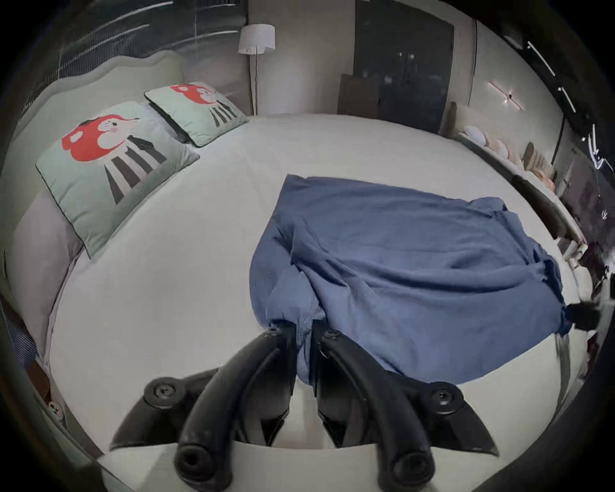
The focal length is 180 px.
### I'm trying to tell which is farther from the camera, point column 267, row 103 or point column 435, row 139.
Point column 267, row 103

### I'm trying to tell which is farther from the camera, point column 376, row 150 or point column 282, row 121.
Point column 282, row 121

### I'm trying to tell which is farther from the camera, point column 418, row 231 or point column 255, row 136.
Point column 255, row 136

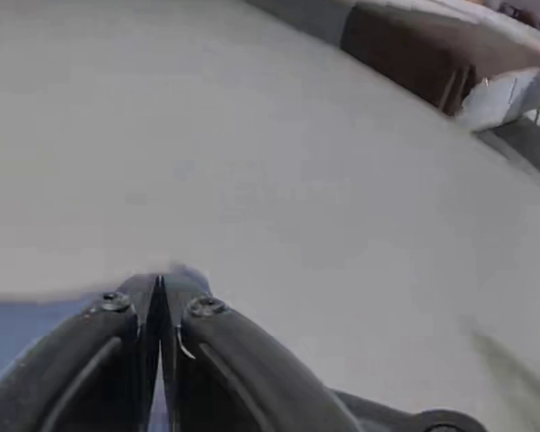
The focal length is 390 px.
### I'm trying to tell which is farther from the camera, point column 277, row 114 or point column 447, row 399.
Point column 277, row 114

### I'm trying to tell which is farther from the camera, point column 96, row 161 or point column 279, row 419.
Point column 96, row 161

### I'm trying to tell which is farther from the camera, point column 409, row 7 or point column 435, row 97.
Point column 409, row 7

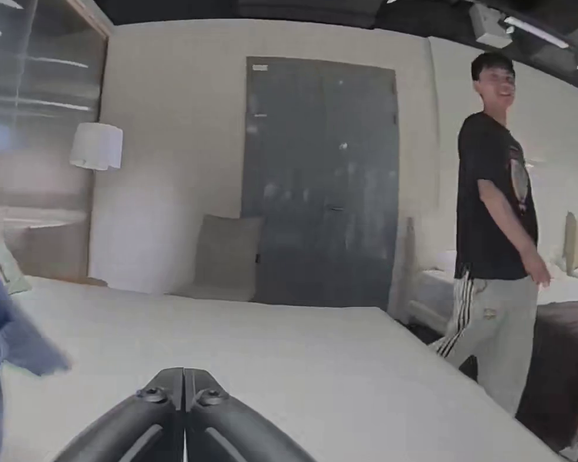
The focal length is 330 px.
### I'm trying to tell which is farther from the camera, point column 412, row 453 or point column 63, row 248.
Point column 63, row 248

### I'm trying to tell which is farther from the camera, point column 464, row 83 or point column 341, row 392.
Point column 464, row 83

